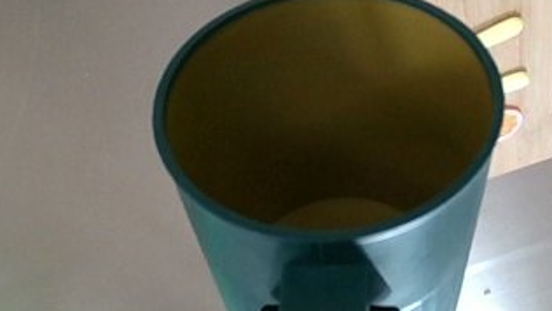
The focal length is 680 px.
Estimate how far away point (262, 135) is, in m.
0.19
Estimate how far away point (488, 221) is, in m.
0.92
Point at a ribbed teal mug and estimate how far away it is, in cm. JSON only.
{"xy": [327, 116], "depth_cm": 19.3}
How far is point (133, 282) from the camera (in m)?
0.79
